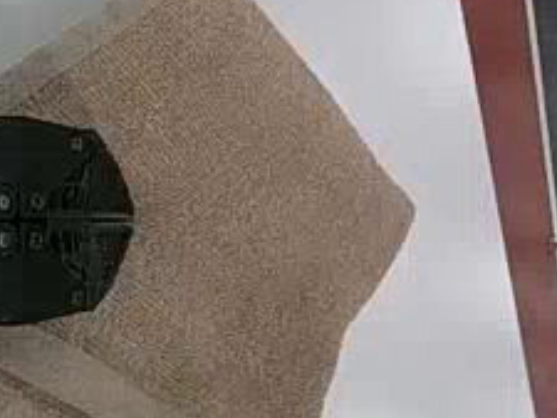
the depth at the spot at pixel 476,342 (m)? Leave out the unit.
0.511

The spot at pixel 355,327 — depth (m)? Leave out the unit.
0.363

Depth to the spot at pixel 521,243, please. I need it in m. Leave out the unit.
2.894

What distance separates the spot at pixel 422,243 from the camera (m)? Leave out the unit.
0.417

